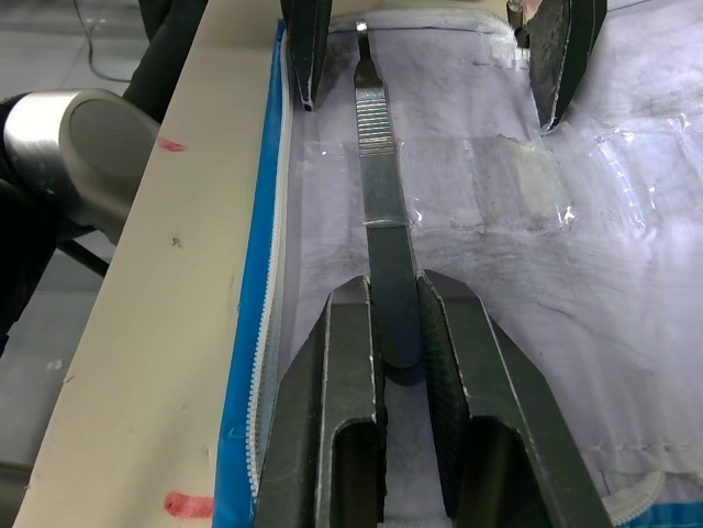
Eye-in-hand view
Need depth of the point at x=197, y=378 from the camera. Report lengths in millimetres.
100 millimetres
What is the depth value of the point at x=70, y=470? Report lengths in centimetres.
9.2 centimetres
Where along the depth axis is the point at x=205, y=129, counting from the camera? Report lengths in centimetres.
14.0 centimetres
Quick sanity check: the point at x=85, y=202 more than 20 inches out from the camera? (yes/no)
no
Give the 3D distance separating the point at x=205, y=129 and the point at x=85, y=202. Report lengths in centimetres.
17.9 centimetres
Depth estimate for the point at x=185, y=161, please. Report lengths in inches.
5.3 inches
